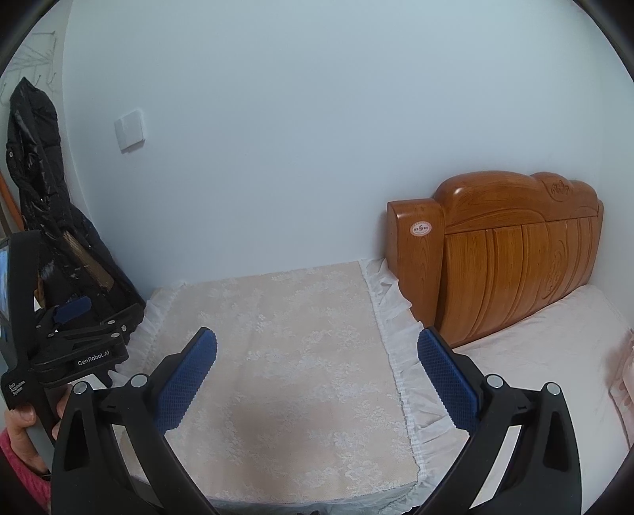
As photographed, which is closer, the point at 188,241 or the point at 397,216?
the point at 397,216

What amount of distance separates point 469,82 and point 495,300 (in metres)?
0.667

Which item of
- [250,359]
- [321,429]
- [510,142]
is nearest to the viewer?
[321,429]

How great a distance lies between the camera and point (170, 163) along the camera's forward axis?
501 millimetres

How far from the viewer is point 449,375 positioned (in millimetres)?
79

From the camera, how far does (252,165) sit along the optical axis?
538 mm

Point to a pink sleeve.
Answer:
(25, 481)

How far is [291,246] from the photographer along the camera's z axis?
2.206 ft

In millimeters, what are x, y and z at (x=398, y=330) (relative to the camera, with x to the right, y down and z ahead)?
(175, 145, 482)

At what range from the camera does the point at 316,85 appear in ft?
1.456

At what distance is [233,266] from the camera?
690mm

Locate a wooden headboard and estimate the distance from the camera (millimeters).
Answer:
(511, 254), 587 millimeters

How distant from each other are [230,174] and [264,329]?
1.234 ft

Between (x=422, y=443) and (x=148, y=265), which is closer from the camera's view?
(x=422, y=443)

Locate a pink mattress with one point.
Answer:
(543, 357)

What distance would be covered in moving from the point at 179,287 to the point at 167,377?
0.729 metres

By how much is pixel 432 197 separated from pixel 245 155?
20.04 inches

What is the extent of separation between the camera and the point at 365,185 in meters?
0.593

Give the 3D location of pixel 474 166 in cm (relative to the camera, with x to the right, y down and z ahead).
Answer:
(46.8, -28.0, 56.9)

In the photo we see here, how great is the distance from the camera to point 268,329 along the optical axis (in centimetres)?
53.6
